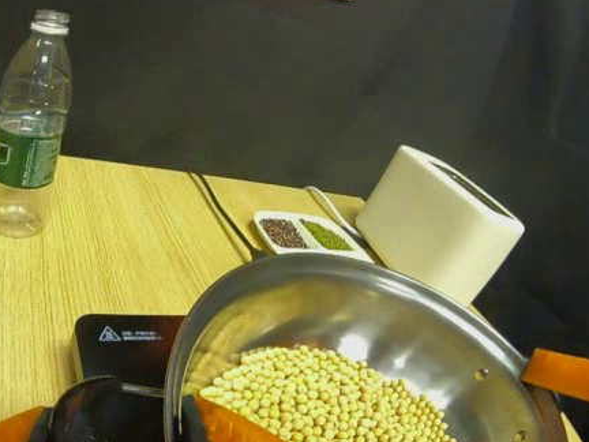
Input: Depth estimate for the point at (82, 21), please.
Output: 486 millimeters.
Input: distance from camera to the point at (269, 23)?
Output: 630 millimeters.
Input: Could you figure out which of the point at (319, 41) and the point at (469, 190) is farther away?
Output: The point at (319, 41).
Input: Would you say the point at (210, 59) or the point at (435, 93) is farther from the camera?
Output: The point at (435, 93).
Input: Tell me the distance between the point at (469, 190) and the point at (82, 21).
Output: 591 millimeters.
